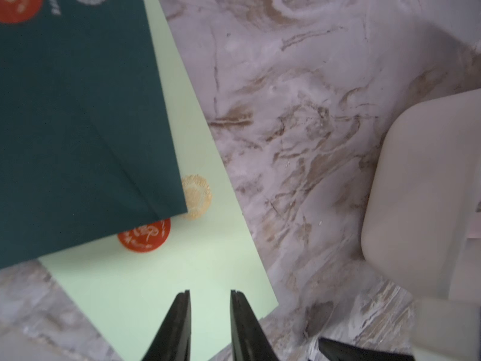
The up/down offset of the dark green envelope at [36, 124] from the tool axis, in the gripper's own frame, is 7.0 cm up.
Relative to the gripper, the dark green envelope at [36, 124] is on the left.
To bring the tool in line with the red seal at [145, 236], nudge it left.
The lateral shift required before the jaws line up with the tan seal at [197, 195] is 0.9 cm to the left.
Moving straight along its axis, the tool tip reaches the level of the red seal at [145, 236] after 3.3 cm.
